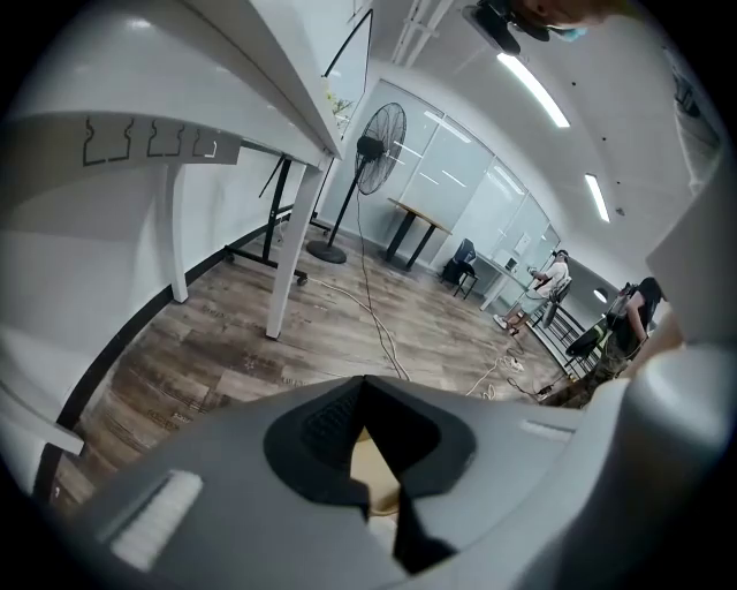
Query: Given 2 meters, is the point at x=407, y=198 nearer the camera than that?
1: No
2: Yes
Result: 1
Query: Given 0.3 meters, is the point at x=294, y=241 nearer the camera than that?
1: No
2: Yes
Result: 1
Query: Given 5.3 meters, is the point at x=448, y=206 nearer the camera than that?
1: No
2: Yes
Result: 2
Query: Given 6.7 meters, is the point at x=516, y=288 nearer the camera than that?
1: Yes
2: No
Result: 1
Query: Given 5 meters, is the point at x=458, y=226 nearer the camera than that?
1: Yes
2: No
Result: 1
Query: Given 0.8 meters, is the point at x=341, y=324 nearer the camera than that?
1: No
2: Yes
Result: 1
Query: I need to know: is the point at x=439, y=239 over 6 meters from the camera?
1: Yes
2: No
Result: 2
